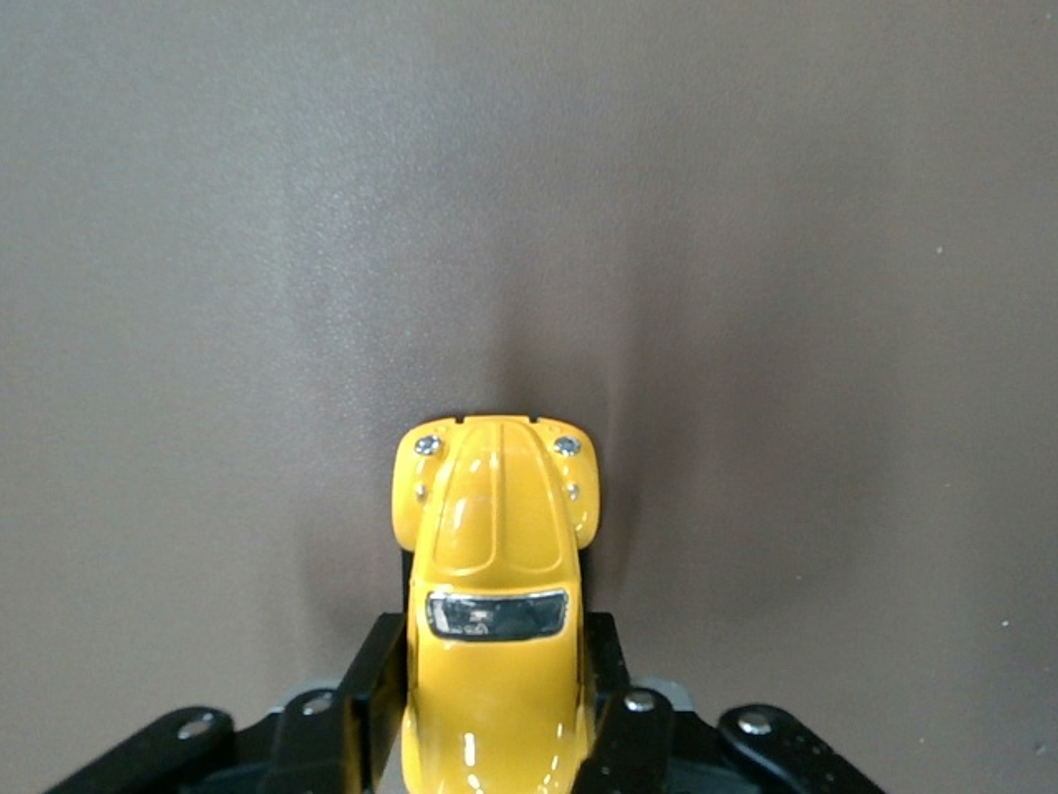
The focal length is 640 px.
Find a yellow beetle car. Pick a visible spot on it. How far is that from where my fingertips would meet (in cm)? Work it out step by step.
Where the fingertips would meet: at (493, 646), depth: about 16.4 cm
Yellow beetle car: at (493, 492), depth: about 13.4 cm
Ahead = object depth - fingertip depth = 13.4 - 16.4 = -3.0 cm
Right of the fingertips: about 0.2 cm
Down from the fingertips: about -4.4 cm
Straight-line distance = sqrt(ahead^2 + right^2 + down^2) = sqrt((-3.0)^2 + 0.2^2 + (-4.4)^2) = 5.3 cm
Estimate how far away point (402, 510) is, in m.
0.144
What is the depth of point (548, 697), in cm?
13.0
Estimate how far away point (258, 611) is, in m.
0.164
